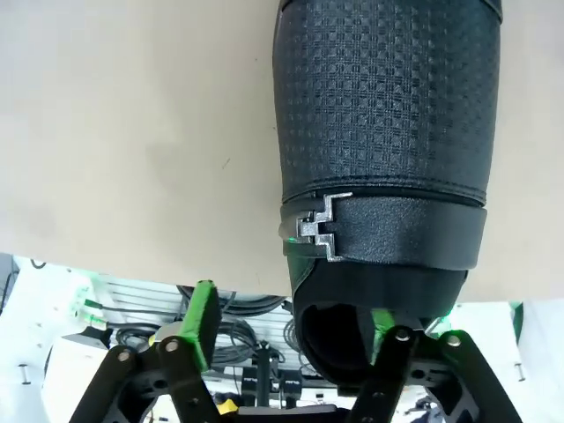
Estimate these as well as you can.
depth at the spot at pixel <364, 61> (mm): 93
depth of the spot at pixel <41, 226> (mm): 225
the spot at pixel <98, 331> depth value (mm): 591
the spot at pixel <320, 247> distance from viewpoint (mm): 109
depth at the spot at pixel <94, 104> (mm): 154
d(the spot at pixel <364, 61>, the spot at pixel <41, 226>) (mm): 280
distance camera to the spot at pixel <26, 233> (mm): 234
